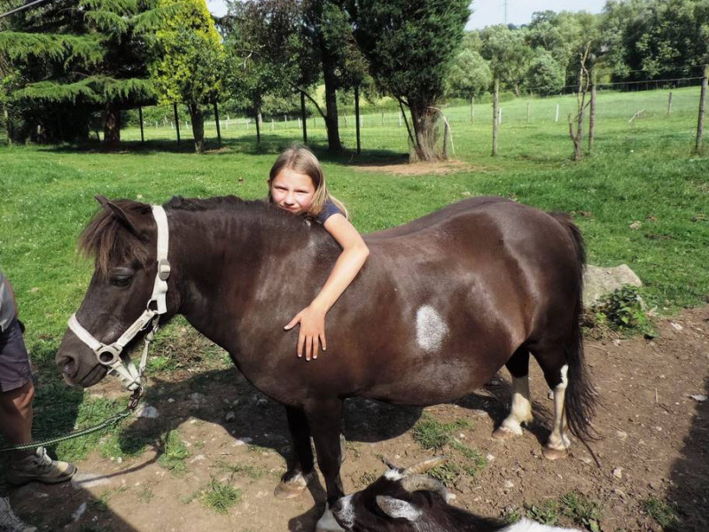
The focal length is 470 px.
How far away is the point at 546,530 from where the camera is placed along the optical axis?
2025 millimetres

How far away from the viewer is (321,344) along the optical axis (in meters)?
2.43

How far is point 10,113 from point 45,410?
3198cm

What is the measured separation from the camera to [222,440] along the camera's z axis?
12.2 feet

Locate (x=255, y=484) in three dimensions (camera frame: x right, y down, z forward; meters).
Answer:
(-0.69, 1.52, 3.29)

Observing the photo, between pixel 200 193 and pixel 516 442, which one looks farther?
pixel 200 193

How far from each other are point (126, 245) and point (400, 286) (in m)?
1.41

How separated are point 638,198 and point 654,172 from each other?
5.65ft

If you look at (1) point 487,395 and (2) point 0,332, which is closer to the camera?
(2) point 0,332

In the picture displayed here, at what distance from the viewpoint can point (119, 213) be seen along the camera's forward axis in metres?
2.01

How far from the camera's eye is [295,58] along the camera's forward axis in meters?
20.5

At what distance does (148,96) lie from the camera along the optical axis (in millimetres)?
22812

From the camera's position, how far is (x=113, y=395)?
14.0 feet

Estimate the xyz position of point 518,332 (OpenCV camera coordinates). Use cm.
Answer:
(106, 42, 305)

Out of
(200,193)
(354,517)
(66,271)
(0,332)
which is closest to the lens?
(354,517)

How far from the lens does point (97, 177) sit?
13797 millimetres

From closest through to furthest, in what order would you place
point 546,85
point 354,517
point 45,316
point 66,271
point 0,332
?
point 354,517
point 0,332
point 45,316
point 66,271
point 546,85

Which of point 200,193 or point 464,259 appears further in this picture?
point 200,193

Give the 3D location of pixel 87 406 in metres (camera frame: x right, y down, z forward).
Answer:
(-2.30, 1.21, 4.08)

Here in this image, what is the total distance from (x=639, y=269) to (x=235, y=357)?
6317 mm

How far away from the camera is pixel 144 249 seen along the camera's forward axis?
212 cm

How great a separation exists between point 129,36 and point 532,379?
84.1ft

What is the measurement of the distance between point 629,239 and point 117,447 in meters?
8.00
